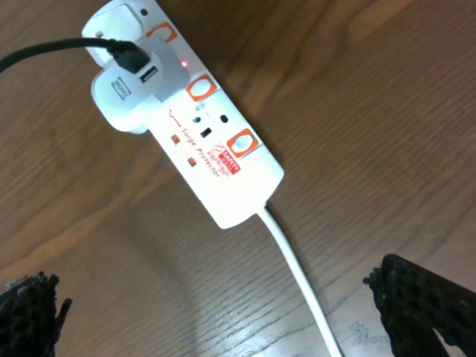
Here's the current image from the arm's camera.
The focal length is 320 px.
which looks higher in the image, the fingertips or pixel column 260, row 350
the fingertips
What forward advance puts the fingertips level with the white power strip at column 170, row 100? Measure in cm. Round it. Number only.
17
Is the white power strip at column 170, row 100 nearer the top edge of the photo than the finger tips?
yes
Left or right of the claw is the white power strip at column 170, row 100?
left
